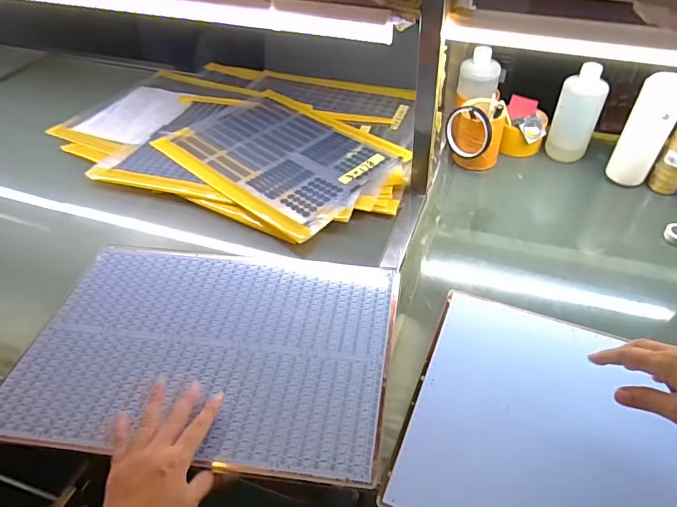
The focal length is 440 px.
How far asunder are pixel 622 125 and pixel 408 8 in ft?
1.366

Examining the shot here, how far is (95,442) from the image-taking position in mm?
496

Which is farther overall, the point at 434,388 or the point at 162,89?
the point at 162,89

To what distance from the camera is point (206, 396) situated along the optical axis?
521mm

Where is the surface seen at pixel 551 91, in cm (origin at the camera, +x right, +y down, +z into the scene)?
(37.4, -28.4, 73.8)

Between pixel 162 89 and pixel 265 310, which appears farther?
pixel 162 89

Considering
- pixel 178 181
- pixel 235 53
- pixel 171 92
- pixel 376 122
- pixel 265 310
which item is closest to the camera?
pixel 265 310

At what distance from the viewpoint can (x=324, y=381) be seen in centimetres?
52.7

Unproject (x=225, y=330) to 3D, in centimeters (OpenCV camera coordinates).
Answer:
(-14.6, 10.0, 58.7)

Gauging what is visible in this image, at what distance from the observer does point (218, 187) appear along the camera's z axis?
771mm

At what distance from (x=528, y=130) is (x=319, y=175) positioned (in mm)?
386

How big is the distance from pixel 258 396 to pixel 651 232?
2.328ft

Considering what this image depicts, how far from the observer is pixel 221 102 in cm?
99.9

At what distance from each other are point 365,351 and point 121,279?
373 mm

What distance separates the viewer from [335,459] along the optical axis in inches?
18.26

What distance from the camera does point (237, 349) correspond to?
22.31 inches

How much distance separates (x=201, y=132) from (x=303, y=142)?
208 mm

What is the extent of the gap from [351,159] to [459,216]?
0.229 metres

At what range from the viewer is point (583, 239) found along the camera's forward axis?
2.797ft

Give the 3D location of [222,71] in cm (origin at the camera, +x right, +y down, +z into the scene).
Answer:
(-28.4, -45.3, 112.2)

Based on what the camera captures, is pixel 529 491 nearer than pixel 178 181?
Yes

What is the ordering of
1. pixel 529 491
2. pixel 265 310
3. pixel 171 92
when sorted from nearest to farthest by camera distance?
pixel 529 491 < pixel 265 310 < pixel 171 92

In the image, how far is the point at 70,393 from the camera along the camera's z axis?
543 millimetres
